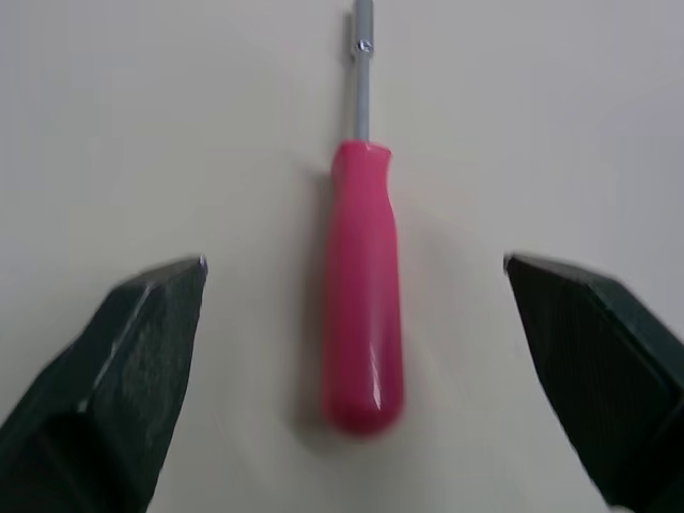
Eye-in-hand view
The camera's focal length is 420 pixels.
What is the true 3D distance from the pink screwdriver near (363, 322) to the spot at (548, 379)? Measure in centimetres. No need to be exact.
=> 4
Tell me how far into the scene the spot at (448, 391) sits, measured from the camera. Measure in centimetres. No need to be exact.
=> 11
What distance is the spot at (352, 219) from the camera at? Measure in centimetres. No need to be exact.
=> 11
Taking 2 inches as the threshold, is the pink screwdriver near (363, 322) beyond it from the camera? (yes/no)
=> Yes.
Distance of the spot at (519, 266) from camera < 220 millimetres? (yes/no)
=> Yes.
